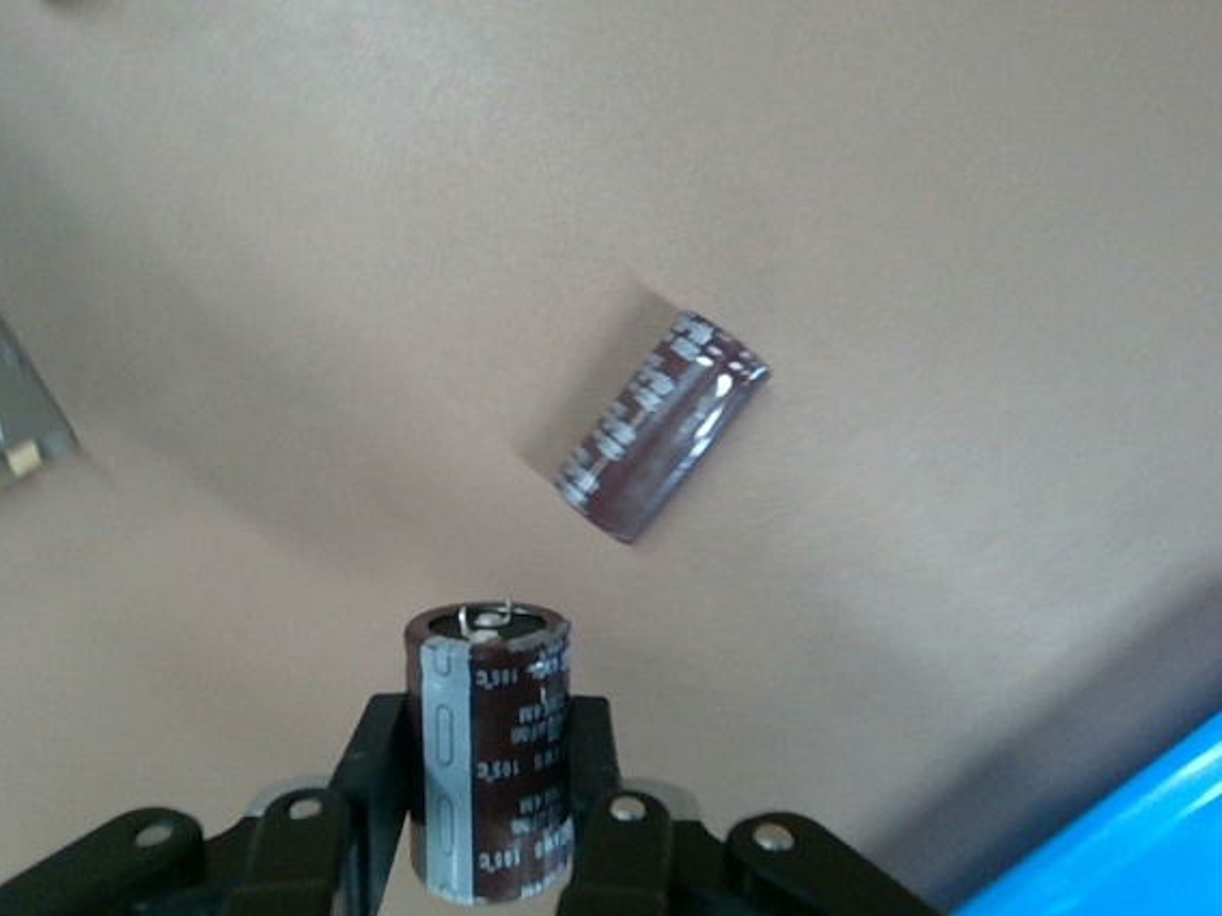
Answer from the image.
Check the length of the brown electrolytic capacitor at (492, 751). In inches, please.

Approximately 2.0 inches.

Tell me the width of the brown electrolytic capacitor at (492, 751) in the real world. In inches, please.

I'd put it at 1.0 inches.

